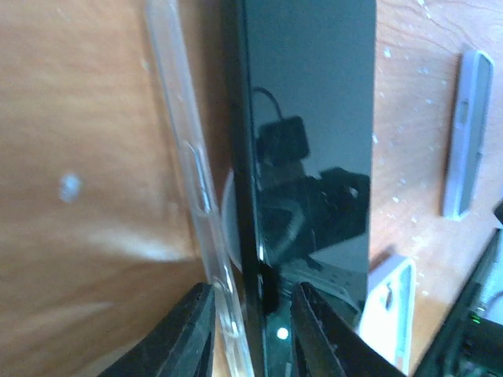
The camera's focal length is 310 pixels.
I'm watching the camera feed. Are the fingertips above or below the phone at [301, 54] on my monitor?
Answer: below
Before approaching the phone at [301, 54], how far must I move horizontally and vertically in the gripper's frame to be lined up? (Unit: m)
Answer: right 0.014, then up 0.070
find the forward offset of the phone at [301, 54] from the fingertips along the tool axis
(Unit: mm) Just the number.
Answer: 27
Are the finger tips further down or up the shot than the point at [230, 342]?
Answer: up
